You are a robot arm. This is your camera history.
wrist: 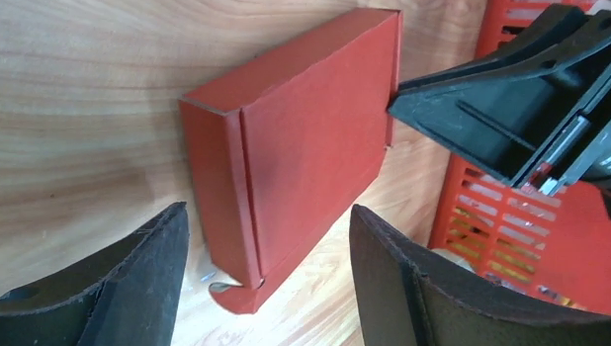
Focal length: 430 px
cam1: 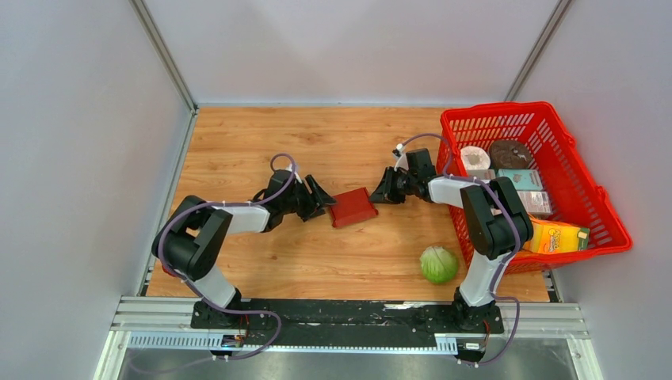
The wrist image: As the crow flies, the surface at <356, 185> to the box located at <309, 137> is 0.07 m.
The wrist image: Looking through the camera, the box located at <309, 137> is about 0.17 m away.
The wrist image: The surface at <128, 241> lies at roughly 0.10 m from the camera.
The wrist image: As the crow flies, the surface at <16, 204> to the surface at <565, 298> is 0.48 m.
